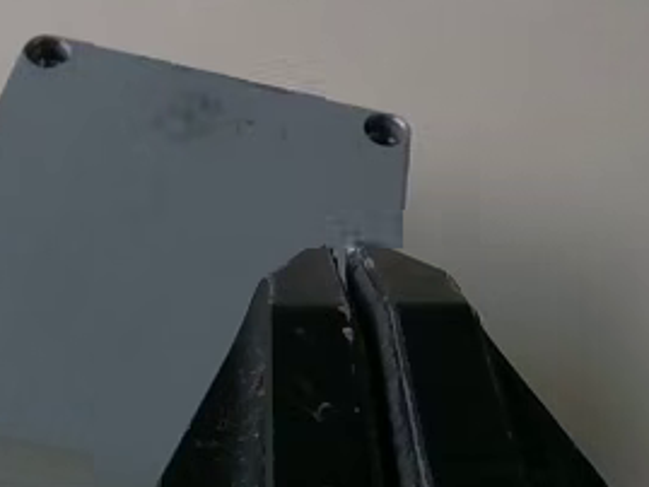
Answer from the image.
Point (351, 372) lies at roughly 7.0 cm from the camera.
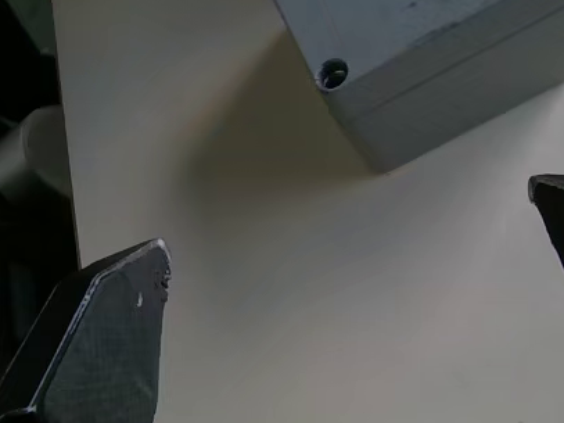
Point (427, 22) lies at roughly 13.1 cm from the camera.
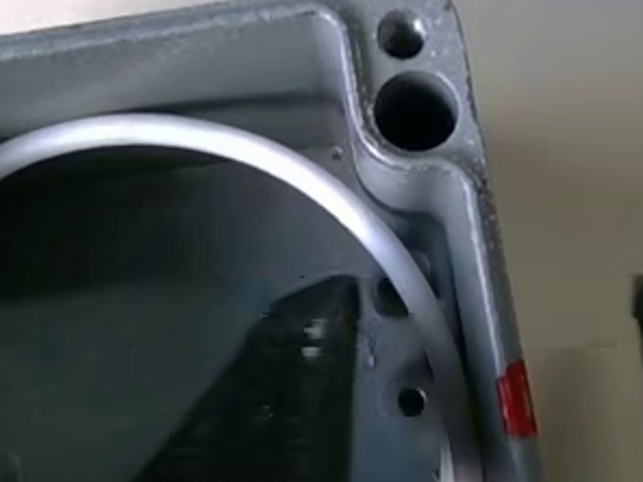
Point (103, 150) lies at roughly 10.9 cm from the camera.
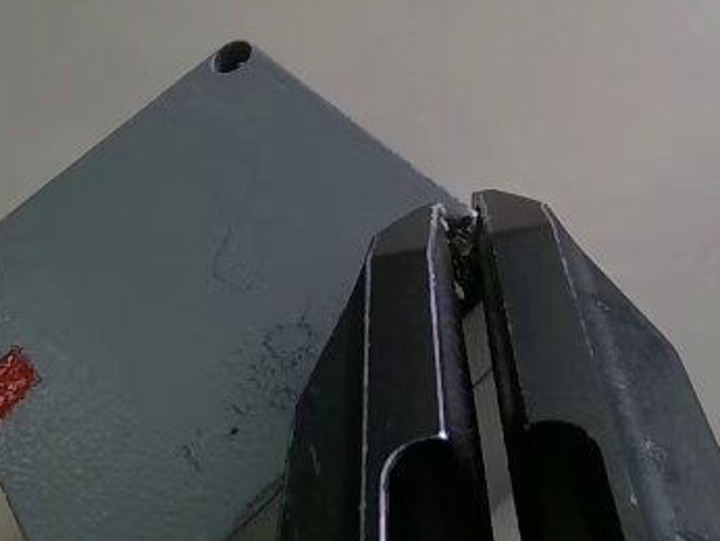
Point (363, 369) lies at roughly 7.3 cm from the camera.
